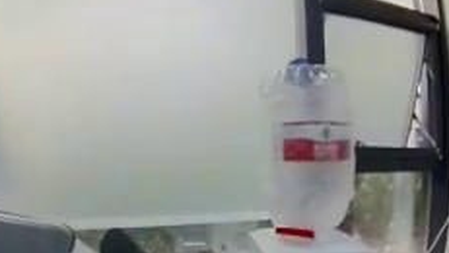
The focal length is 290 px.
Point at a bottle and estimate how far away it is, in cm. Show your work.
Location: (306, 96)
Endpoints: (304, 60), (316, 237)
Size in the image = √((316 - 304)² + (237 - 60)²) = 177 px
Actual size ≈ 45.2 cm
Distance = focal length × actual size / size in the image = 290 × 45.2 / 177 = 74.1 cm
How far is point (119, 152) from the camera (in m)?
1.23
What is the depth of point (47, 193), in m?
1.18
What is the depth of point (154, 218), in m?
1.27
